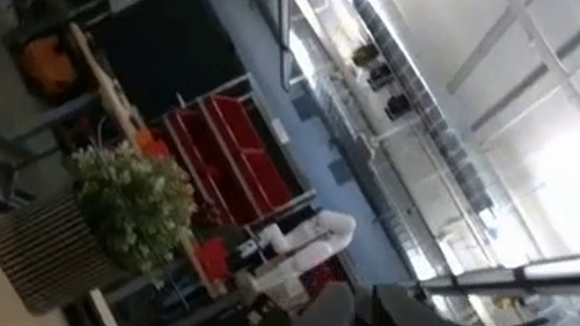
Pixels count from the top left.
1. Which is further off, the spot at x=111, y=75 or the spot at x=359, y=158?
The spot at x=359, y=158.
2. Is the spot at x=536, y=129 at less than 20 ft from the camera? (yes/no)
Yes.
3. Which sits further from the lens, the spot at x=458, y=281 or the spot at x=243, y=237?
The spot at x=458, y=281.
4. Can you tell how far the spot at x=525, y=240 is from the camera, in feet? Round it.
11 ft.
5. Give the depth of the spot at x=403, y=85 relative to the camera. In feet, please. Round it.
13 ft.
